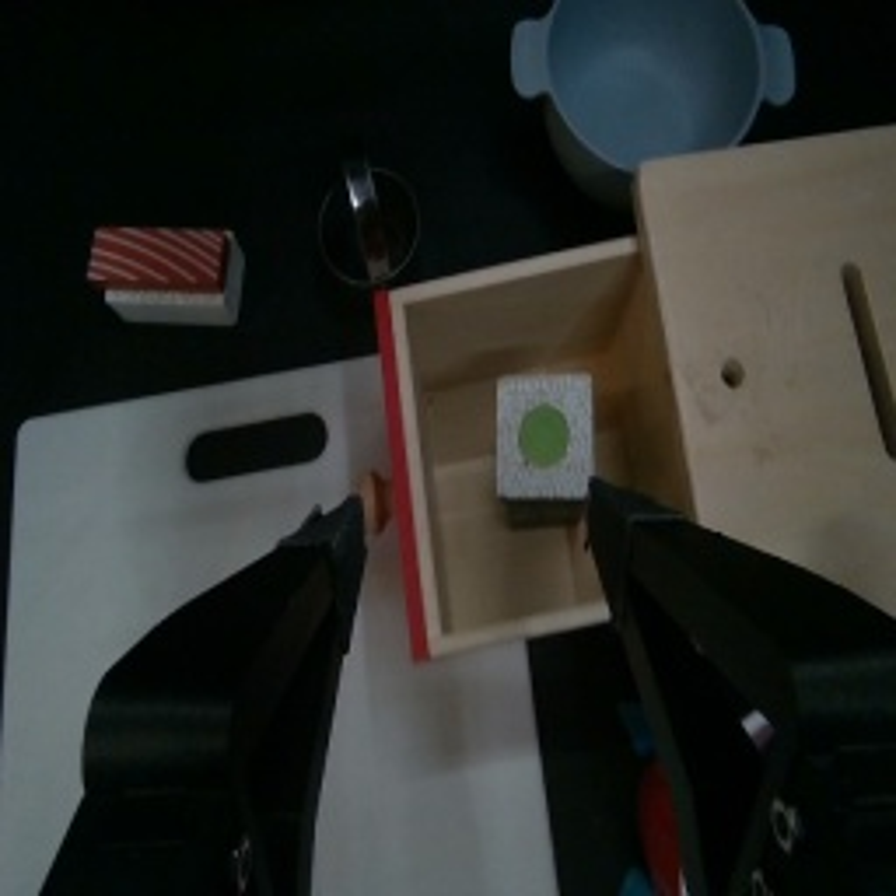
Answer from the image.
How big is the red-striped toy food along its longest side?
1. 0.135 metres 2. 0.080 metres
2.
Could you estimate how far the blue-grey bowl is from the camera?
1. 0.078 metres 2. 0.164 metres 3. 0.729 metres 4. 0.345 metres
4.
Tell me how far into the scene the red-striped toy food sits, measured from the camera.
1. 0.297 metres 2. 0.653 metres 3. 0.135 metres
1.
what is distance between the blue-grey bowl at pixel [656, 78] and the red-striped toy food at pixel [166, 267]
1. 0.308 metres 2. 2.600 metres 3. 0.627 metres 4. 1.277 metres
1.
